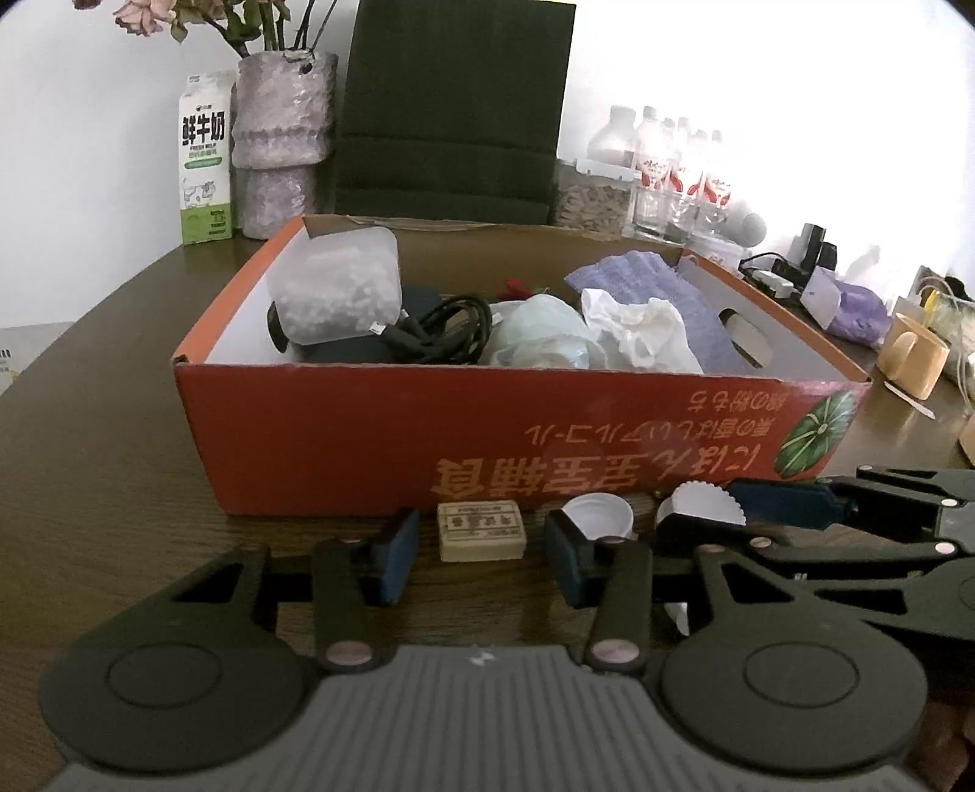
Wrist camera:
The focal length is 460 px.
1. If someone accidentally deleted half the image and the vase vanished, which half went, left or right?
left
2. Horizontally speaking, is the small white cap seen at [598, 515] between the vase and the right edge of the image?
yes
3. Measuring distance in pixels from the image's bottom edge, which of the tan eraser or the vase is closer?
the tan eraser
